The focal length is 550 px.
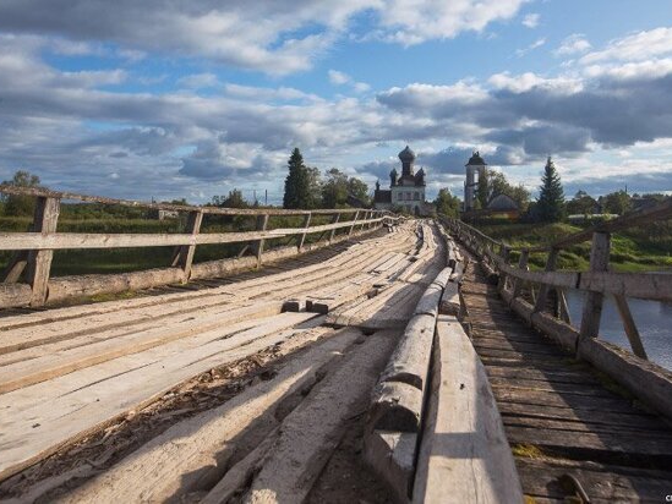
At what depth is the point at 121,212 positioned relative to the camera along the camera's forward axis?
54002 mm

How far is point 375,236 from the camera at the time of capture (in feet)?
77.7

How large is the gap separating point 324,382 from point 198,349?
132 cm

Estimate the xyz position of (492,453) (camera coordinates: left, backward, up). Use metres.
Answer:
(-0.67, -2.33, -0.86)

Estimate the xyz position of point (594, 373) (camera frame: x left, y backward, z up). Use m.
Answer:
(-2.11, -4.43, -1.00)

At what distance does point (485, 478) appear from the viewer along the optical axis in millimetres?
2098

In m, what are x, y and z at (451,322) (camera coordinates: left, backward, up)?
(-1.12, -5.30, -0.68)

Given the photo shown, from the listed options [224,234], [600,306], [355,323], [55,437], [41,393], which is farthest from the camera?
[224,234]

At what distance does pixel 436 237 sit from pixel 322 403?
2388 centimetres

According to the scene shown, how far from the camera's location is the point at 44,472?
2356 mm

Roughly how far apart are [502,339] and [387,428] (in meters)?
4.14

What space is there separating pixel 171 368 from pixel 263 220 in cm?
661

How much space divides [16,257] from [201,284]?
2675 millimetres

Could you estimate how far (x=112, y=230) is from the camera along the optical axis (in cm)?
3932

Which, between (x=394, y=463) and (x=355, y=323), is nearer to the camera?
(x=394, y=463)

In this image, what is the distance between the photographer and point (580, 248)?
72.2 meters

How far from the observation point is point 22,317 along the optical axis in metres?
4.72

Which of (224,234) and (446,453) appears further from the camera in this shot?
(224,234)

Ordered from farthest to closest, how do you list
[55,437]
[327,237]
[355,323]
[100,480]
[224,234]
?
[327,237]
[224,234]
[355,323]
[55,437]
[100,480]

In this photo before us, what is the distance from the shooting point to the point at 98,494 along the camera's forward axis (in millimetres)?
2087

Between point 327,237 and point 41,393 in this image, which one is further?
point 327,237

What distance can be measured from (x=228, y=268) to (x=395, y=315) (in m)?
3.86

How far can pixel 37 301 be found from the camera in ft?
17.7
